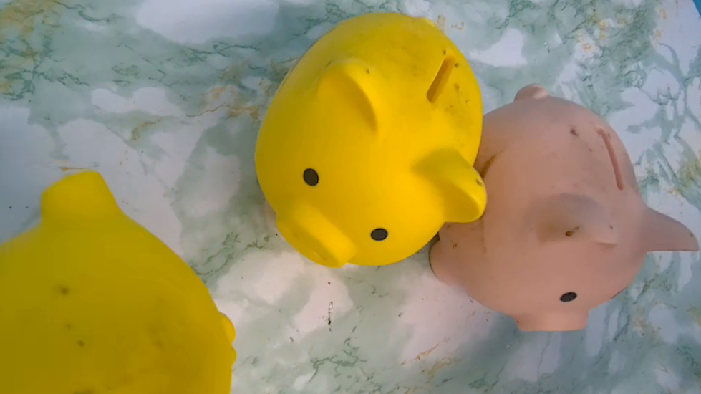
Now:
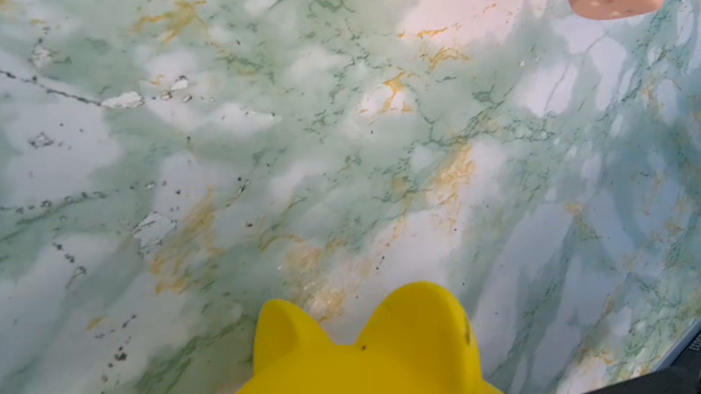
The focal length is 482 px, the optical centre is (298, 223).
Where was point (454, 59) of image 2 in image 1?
[448, 365]
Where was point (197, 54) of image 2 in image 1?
out of view
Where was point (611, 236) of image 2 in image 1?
out of view
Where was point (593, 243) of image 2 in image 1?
out of view
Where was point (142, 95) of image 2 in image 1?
out of view
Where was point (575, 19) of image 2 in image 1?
hidden
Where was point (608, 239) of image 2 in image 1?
out of view
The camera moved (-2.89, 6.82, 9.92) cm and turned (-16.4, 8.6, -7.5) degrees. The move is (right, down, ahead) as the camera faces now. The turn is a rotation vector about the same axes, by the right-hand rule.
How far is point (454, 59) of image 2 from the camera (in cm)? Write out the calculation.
Match in image 1: (448, 365)
Lens distortion: small, but non-square pixels can throw off triangulation
Depth by eye ~ 21.0 cm
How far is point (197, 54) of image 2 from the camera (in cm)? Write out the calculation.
Match in image 1: out of view, so can't triangulate
Depth by eye ~ 14.8 cm
